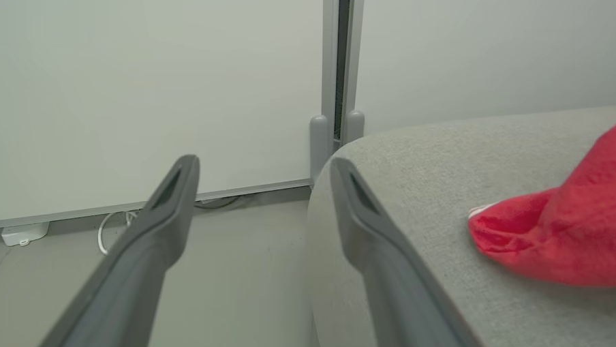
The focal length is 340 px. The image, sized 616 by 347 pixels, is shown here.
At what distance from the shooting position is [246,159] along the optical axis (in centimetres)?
71.9

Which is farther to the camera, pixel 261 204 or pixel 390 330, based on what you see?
pixel 261 204

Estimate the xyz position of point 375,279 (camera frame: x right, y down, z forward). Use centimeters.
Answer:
(1.4, 2.3, 7.5)

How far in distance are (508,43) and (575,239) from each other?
0.641 metres

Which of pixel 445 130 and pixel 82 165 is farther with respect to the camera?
pixel 82 165

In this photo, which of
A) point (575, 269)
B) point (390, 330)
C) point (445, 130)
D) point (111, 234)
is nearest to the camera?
point (390, 330)

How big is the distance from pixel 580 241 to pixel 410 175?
0.160 metres

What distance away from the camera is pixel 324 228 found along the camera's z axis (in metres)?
0.384

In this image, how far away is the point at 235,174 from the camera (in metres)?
0.736

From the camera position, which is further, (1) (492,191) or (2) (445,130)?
(2) (445,130)

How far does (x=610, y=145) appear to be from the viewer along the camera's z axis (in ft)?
0.644

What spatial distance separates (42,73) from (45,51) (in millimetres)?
43

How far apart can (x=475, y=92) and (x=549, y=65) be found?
166mm

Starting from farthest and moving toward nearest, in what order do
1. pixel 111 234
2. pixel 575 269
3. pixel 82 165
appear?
1. pixel 111 234
2. pixel 82 165
3. pixel 575 269

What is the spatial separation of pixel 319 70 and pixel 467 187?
41.4 cm

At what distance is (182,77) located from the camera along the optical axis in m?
0.589

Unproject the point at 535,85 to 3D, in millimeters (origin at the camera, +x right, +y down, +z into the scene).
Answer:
(499, -195, 771)

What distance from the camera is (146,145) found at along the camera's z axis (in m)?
0.647

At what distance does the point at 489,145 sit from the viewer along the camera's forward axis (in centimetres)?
36.7

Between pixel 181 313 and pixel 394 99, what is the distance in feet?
1.952

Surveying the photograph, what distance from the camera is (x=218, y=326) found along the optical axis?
578 mm

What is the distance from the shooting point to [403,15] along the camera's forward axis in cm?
62.2

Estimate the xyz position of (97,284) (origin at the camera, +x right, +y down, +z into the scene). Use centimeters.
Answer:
(-4.1, 2.2, 6.2)
